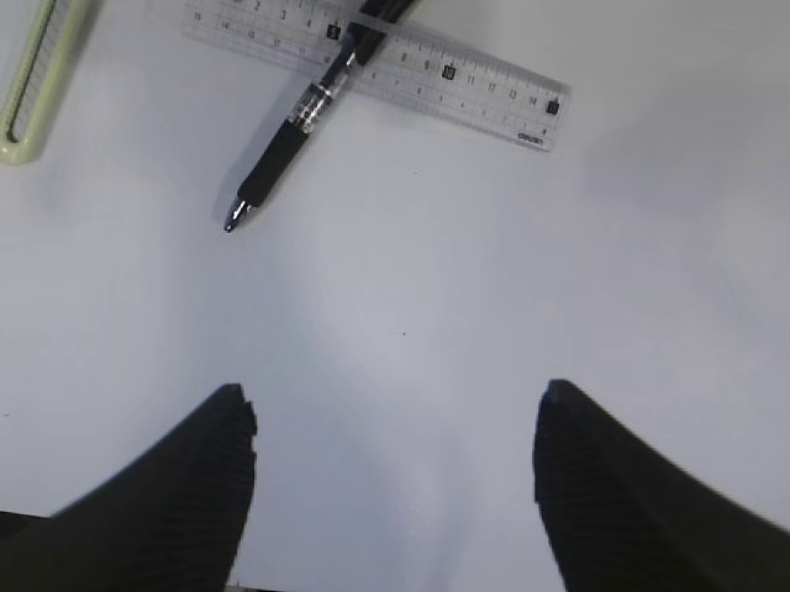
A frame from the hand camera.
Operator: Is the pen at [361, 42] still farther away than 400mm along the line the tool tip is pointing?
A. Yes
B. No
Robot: B. No
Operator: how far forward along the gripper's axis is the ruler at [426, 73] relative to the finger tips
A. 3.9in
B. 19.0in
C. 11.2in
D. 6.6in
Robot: D. 6.6in
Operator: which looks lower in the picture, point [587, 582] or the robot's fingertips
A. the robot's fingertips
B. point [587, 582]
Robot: B. point [587, 582]
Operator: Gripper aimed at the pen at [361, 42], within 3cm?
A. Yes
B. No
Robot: B. No
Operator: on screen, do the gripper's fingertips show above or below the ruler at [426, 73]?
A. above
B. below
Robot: B. below
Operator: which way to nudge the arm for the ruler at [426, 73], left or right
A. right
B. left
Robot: A. right
